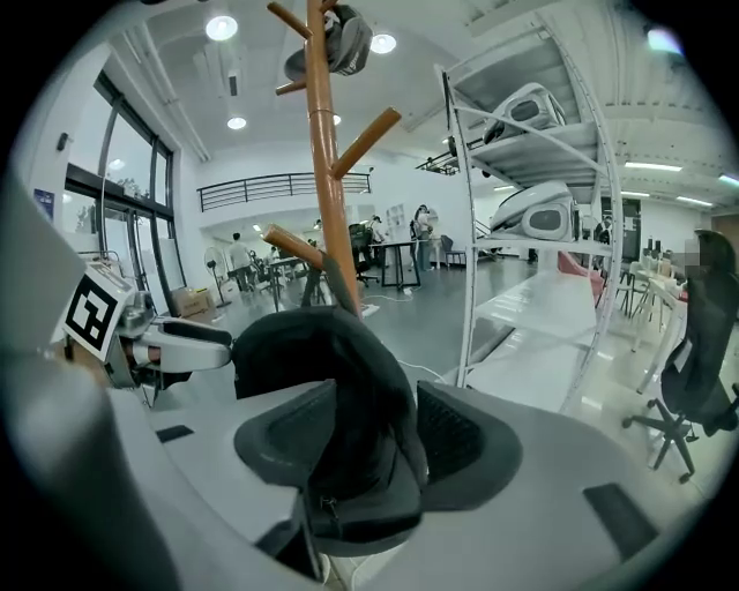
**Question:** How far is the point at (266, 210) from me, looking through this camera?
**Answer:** 4.46 m

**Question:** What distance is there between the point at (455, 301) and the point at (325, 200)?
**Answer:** 2.11 m

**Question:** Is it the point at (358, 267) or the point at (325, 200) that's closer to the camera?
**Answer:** the point at (325, 200)

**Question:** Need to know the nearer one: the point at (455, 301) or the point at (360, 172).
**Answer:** the point at (455, 301)

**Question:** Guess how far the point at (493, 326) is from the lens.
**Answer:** 1.40 m

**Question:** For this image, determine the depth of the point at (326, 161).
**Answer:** 0.17 m

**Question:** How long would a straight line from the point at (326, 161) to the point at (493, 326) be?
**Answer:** 1.75 m

